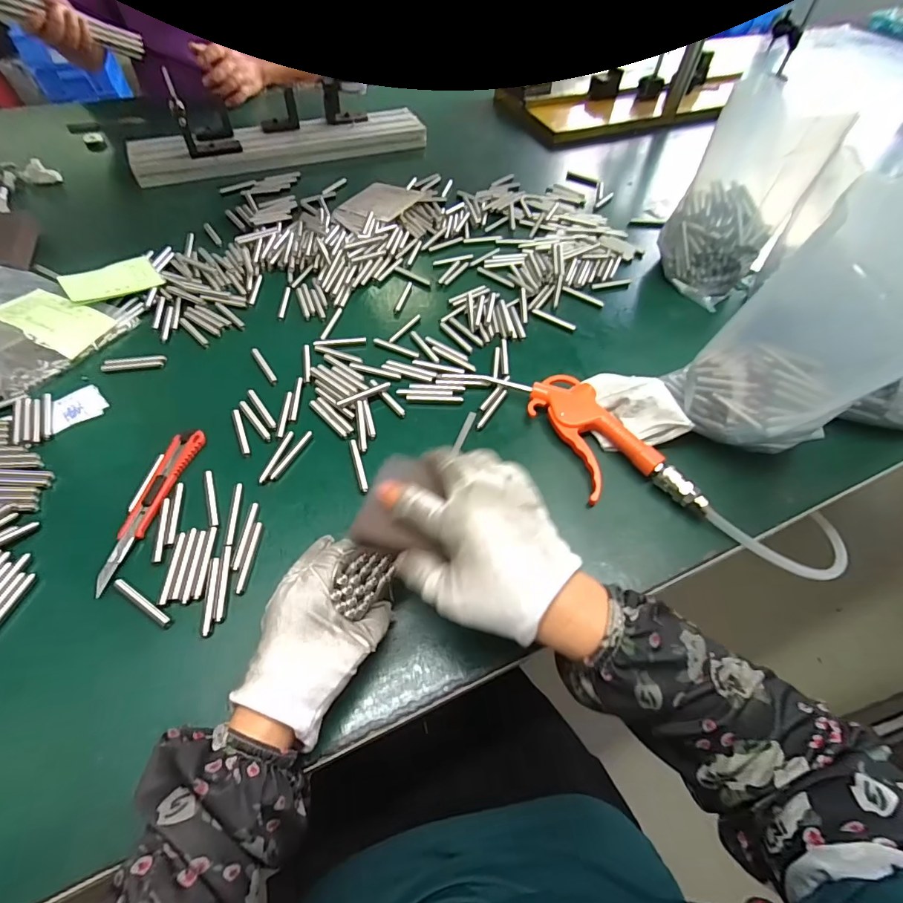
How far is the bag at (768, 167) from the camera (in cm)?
55.1
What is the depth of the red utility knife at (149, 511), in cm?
37.7
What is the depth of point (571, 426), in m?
0.42
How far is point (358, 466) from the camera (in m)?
0.41
